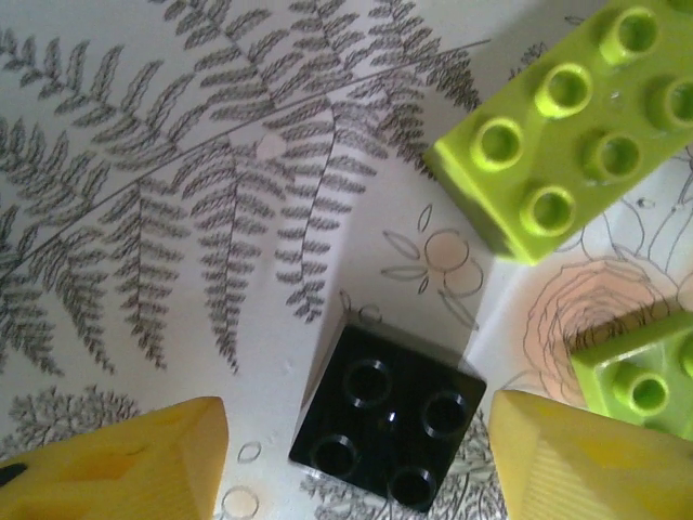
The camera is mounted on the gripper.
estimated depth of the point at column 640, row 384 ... 9.4 centimetres
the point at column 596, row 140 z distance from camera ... 8.0 centimetres
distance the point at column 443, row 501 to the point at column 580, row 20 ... 12.2 centimetres
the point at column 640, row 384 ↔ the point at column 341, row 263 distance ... 7.3 centimetres
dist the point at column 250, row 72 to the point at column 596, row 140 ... 7.6 centimetres
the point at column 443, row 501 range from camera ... 10.6 centimetres
